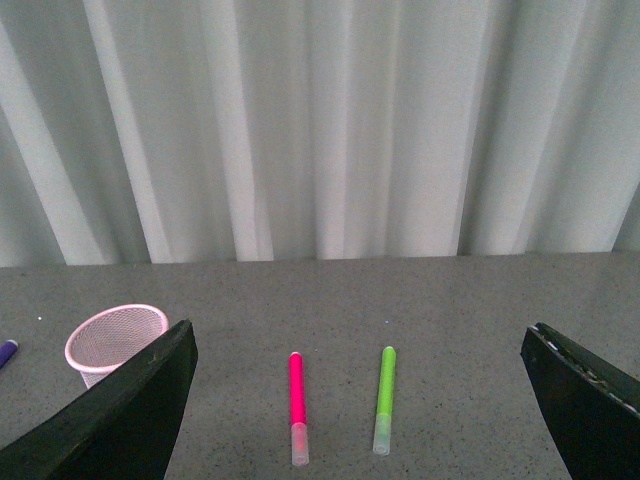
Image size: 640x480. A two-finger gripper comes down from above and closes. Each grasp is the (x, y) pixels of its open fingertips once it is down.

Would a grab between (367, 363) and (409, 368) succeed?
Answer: Yes

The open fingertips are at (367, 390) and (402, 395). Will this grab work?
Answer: Yes

